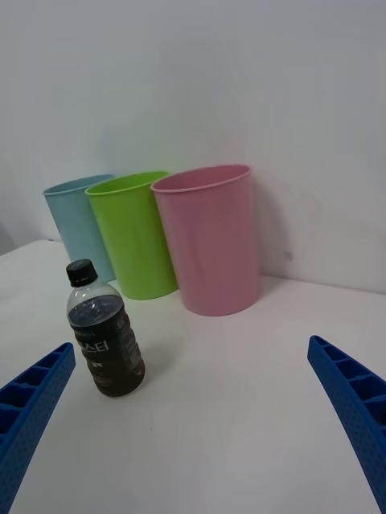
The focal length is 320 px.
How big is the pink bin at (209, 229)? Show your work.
Actual size ≈ 26.4 cm
Edges: (199, 169), (217, 315)
Size in the image = √((217 − 199)² + (315 − 169)²) = 147 px
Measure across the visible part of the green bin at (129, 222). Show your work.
Actual size ≈ 26.2 cm
Edges: (126, 175), (136, 299)
Size in the image = √((136 − 126)² + (299 − 175)²) = 124 px
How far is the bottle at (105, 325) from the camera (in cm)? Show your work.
Actual size ≈ 6.4 cm
Edges: (76, 335), (128, 318)
Size in the image = √((128 − 76)² + (335 − 318)²) = 55 px
Depth = focal length × actual size ÷ size in the image = 320 × 6.4 ÷ 55 = 37.2 cm
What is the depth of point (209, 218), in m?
0.46
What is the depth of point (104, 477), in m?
0.32
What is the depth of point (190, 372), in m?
0.43
